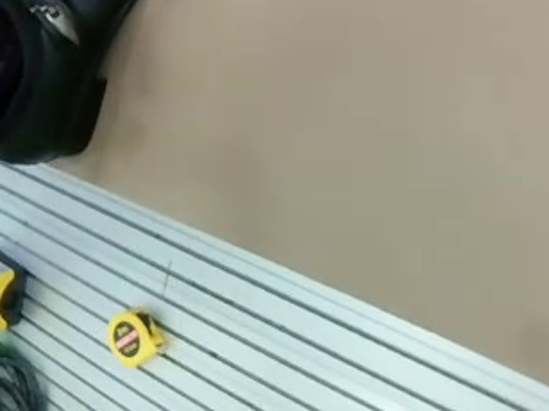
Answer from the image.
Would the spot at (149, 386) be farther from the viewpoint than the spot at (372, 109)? yes
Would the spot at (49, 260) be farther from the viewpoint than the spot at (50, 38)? yes
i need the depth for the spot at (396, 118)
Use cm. 38.1 centimetres
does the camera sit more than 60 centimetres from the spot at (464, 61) no
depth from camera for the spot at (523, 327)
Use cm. 35.1 centimetres
